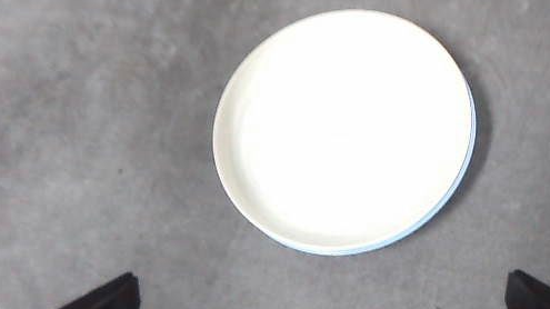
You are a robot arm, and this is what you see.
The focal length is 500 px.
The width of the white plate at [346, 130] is 20.4 centimeters.
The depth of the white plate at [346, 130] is 41.6 centimeters.
